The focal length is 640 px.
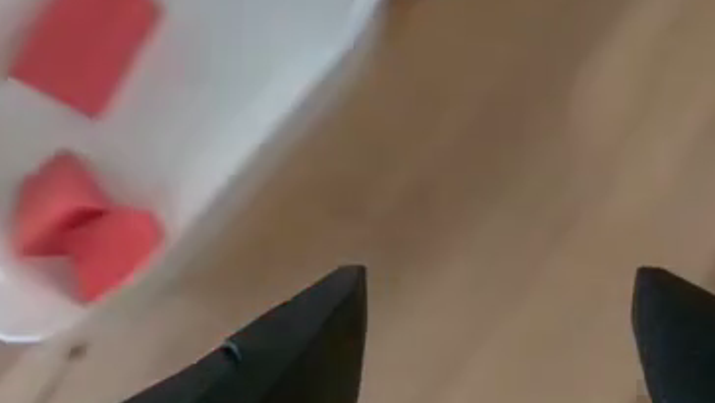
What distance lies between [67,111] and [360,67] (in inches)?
5.38

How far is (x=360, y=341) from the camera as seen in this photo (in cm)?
10.0

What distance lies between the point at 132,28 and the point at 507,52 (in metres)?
0.174

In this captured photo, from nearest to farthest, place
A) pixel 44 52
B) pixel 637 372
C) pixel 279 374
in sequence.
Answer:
pixel 279 374 < pixel 637 372 < pixel 44 52

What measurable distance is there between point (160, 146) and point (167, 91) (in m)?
0.026

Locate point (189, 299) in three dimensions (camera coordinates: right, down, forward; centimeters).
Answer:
(-7.3, 4.4, 29.8)

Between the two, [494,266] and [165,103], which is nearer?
[494,266]

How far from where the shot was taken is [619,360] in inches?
10.76

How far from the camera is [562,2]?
297mm

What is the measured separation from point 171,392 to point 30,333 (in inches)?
8.05

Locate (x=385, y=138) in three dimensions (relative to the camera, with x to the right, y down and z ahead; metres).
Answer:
(0.014, -0.029, 0.298)

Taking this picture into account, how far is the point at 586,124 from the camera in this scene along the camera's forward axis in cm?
28.8

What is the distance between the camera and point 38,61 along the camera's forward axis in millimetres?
296

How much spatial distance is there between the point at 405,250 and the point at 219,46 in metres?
0.131

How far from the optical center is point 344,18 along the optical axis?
30.5 cm

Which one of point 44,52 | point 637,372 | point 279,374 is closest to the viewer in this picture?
point 279,374

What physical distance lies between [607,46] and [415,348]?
6.67 inches

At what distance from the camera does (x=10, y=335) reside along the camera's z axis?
0.238 meters

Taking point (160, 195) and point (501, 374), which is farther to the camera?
point (160, 195)

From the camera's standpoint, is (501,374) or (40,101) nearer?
(501,374)

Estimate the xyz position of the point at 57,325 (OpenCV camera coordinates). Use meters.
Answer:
(-0.111, 0.047, 0.259)

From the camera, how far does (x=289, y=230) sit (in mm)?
298

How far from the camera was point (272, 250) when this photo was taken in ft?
0.975
